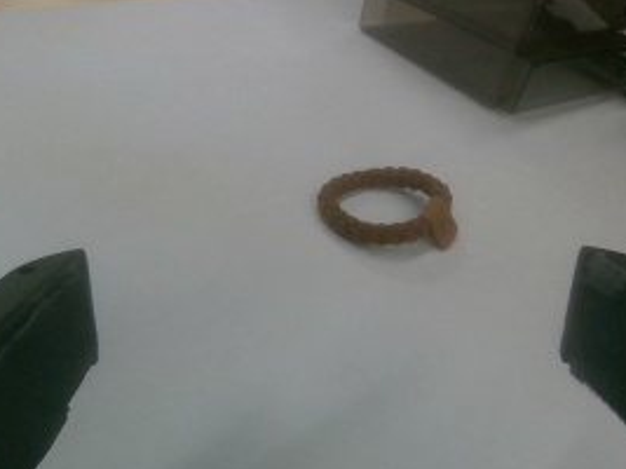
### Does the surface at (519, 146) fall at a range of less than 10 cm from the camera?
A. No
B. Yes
A.

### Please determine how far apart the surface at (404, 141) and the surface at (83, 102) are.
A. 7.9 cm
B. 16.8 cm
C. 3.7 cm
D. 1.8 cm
B.

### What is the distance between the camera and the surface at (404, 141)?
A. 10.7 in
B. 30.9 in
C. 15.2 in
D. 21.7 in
A.

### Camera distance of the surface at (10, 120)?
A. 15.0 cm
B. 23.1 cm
B.

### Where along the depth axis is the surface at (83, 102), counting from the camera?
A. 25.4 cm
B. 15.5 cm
A.

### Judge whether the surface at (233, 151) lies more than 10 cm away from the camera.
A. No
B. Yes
B.

